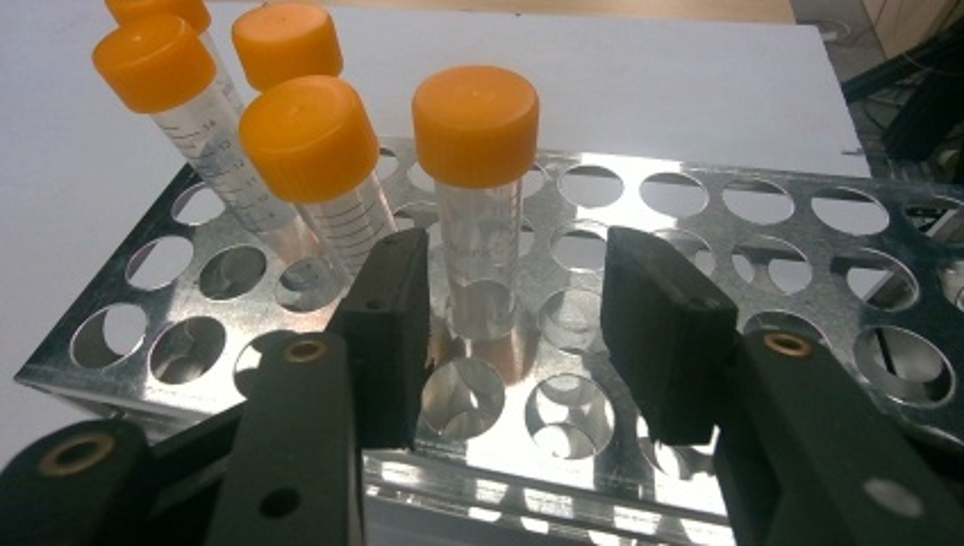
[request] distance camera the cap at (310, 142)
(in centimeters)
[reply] about 7.5 cm
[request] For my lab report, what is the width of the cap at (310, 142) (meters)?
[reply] about 0.020 m
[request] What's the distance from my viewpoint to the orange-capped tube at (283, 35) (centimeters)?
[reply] about 9.8 cm
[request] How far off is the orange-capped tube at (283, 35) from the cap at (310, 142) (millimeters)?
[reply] about 38 mm
